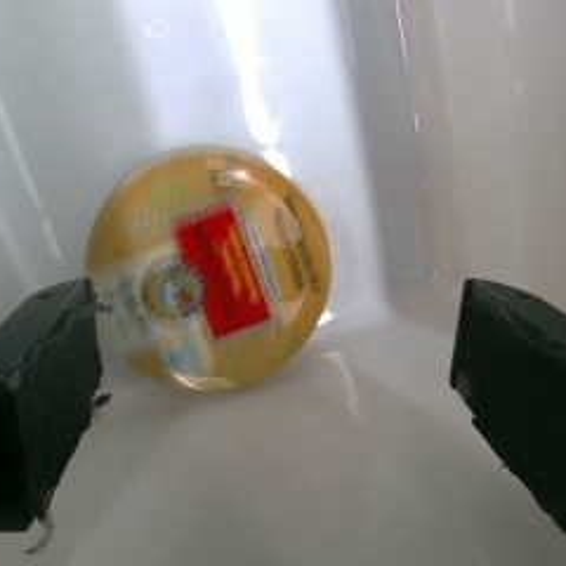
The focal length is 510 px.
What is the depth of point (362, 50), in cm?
16.2
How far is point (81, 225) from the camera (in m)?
0.162
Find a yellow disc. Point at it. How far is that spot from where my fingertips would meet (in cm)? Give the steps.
Where the fingertips would meet: at (275, 312), depth ≈ 11.2 cm
Yellow disc: at (208, 267), depth ≈ 15.0 cm
Forward = object depth - fingertip depth = 15.0 - 11.2 = 3.8 cm
Right of the fingertips ≈ -1.6 cm
Down from the fingertips ≈ -1.1 cm
Distance = √(forward² + right² + down²) = √(3.8² + (-1.6)² + (-1.1)²) = 4.3 cm
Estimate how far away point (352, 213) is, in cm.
17.3
